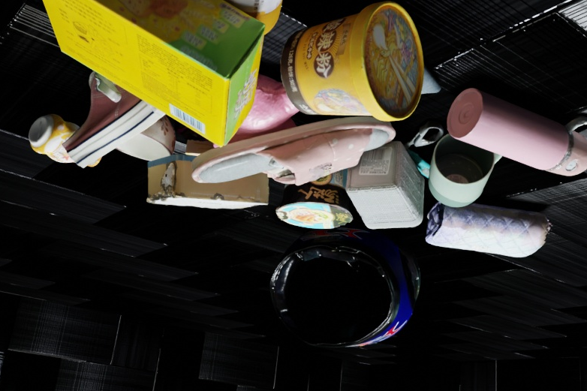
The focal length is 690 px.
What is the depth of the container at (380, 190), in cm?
99.3
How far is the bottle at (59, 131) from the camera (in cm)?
104.8
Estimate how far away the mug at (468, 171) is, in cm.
98.2
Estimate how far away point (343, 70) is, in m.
0.660
